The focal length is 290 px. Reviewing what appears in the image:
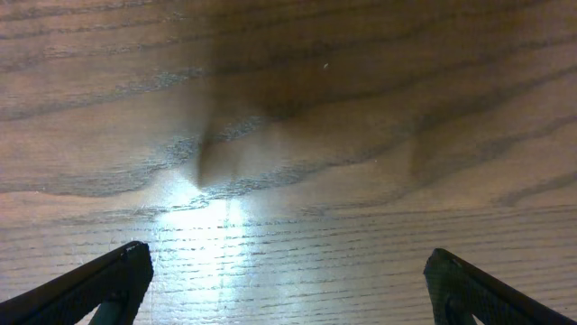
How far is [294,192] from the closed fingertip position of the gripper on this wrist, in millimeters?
37

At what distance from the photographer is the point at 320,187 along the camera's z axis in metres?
0.124

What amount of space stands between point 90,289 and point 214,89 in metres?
0.076

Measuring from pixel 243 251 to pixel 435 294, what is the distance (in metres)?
0.078

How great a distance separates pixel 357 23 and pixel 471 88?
0.166 feet

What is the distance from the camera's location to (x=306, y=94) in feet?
0.373

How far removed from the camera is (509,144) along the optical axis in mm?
116

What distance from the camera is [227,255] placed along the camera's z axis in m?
0.134

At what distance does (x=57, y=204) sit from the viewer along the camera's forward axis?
0.425 ft

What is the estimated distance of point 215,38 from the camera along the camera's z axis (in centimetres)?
10.9

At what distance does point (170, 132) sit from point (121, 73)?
0.095 feet

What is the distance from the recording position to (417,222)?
127 mm

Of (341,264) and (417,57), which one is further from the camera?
(341,264)

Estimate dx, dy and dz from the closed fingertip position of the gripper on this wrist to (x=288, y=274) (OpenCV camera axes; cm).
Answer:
(0.2, 1.8, 4.1)

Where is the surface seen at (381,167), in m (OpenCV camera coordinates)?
(0.040, 0.003, 0.121)

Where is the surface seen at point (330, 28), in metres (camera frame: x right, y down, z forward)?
(0.016, -0.049, 0.107)

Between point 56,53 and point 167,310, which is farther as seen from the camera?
point 167,310

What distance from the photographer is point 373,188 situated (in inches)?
4.85

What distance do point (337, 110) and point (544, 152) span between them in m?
0.086

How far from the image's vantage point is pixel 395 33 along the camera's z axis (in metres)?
0.107

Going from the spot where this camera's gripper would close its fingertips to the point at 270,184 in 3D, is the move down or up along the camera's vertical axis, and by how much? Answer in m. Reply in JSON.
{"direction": "up", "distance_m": 0.025}

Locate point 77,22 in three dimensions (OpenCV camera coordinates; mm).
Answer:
(-78, -52, 109)

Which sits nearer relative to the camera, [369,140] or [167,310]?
[369,140]

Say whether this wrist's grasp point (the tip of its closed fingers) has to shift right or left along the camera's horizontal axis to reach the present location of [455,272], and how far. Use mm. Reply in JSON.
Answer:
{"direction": "right", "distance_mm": 47}

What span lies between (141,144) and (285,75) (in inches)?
2.60
